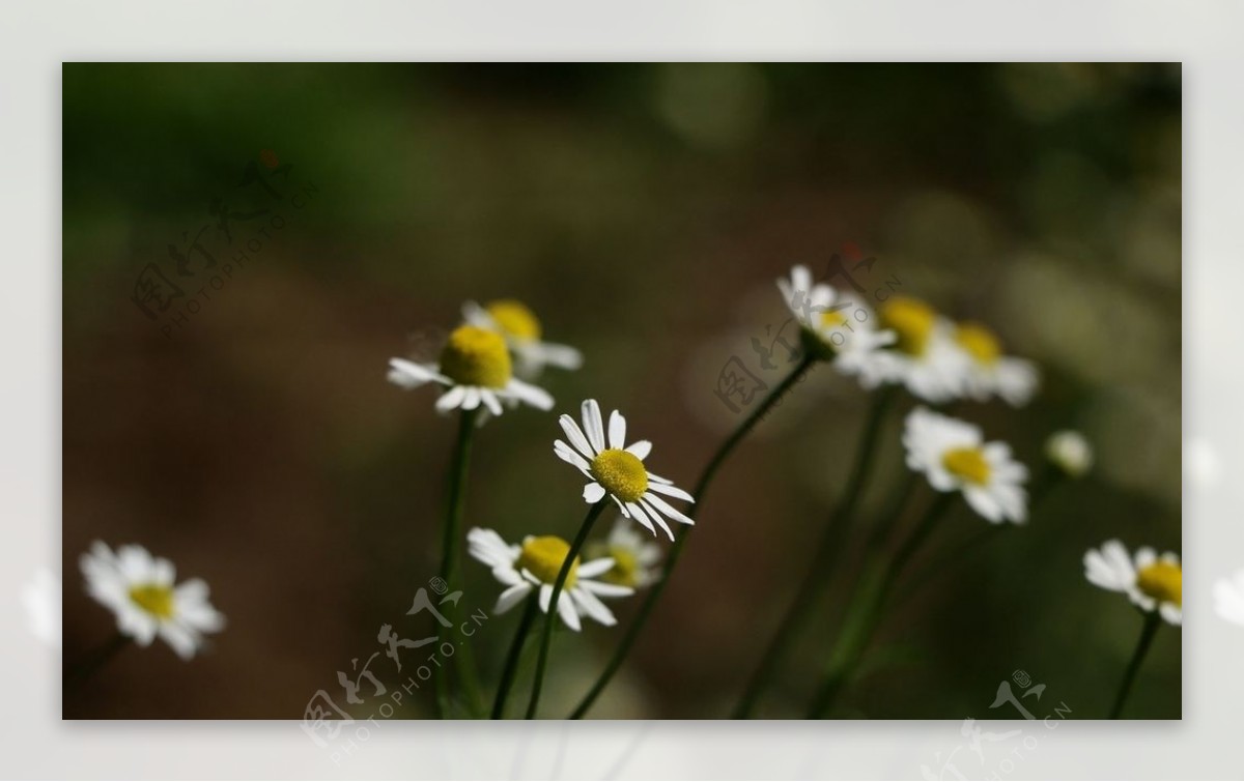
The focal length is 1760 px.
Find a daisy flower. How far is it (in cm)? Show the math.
Position in the image: (471, 373)
Edges: (390, 360), (552, 397)
Size in the image = √((552 - 390)² + (397 - 360)²) = 166 px
True size ≈ 2.3 cm
Distance from the camera = focal length × true size / size in the image = 1760 × 2.3 / 166 = 24.4 cm
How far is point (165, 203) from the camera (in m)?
0.298
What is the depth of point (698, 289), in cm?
32.7
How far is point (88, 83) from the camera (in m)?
0.296
